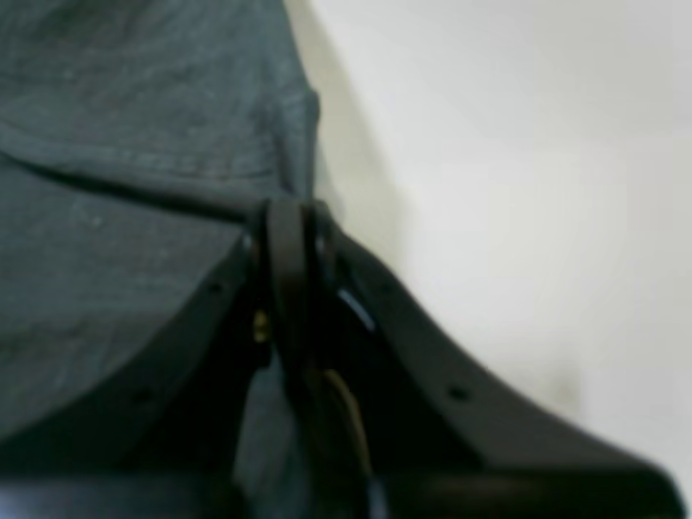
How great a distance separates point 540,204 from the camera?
0.109 meters

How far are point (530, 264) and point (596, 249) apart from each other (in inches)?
0.64

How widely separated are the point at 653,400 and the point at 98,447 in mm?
114

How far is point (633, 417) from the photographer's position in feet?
0.320

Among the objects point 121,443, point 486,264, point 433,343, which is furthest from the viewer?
point 486,264

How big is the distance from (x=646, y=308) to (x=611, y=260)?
0.044ft

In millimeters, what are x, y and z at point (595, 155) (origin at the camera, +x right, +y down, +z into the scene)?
(65, -27, 111)

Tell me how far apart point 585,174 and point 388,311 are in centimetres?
7.1

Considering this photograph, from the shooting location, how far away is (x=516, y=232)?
10.8 centimetres

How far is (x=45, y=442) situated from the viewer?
1.75 inches

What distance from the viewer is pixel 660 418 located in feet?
0.319

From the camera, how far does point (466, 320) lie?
0.341 ft

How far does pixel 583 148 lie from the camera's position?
4.40 inches

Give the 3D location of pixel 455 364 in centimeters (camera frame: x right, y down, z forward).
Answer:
(1.7, 1.7, 6.6)

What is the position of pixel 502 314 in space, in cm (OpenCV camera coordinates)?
(3.9, 1.4, 10.4)

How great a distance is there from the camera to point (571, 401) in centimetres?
9.9

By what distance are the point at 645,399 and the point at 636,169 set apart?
5.7cm

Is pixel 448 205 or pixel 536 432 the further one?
pixel 448 205

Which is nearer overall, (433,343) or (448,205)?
(433,343)

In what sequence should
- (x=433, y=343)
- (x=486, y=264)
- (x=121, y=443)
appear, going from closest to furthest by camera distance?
(x=121, y=443)
(x=433, y=343)
(x=486, y=264)

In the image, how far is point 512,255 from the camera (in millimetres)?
106

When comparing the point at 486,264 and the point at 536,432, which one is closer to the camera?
the point at 536,432

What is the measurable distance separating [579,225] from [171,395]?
10.3cm
